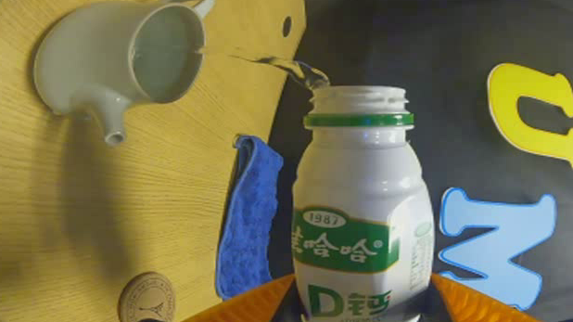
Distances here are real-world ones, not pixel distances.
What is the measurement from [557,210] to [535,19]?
1.798 ft

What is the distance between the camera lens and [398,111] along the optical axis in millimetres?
97

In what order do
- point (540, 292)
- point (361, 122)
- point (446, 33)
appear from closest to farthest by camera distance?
point (361, 122)
point (540, 292)
point (446, 33)

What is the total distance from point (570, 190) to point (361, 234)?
619mm

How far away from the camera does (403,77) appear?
0.598 m

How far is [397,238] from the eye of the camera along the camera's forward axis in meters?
0.093

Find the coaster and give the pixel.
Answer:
(146,298)

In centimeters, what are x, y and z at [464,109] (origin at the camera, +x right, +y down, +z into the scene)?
(33.6, -12.2, 51.0)

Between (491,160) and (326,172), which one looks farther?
(491,160)

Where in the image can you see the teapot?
(113, 62)

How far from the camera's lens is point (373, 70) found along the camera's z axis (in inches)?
24.28

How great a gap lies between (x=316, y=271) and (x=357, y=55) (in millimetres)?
623

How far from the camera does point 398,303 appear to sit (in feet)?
0.328

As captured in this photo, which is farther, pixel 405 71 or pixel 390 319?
pixel 405 71

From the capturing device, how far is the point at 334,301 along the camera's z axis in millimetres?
103

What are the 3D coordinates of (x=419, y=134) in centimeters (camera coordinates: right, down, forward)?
(24.1, -6.1, 52.0)

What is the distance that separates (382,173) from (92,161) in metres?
0.153

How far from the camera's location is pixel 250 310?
10.3cm

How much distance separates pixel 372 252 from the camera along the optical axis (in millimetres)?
93
